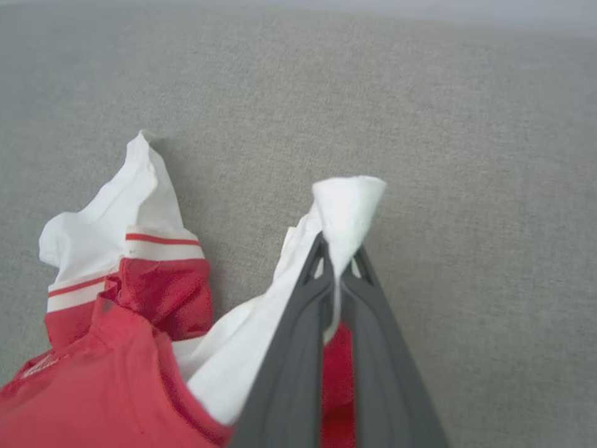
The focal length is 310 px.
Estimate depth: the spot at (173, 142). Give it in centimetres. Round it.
Depth: 26 cm.
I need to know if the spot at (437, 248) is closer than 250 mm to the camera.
yes
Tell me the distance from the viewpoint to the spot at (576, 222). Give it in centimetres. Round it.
It's about 18 cm away.
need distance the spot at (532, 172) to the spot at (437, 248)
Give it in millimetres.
They're about 93 mm apart.
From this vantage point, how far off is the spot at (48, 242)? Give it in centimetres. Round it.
Depth: 23 cm.
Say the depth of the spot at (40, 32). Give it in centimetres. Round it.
Around 38 cm.
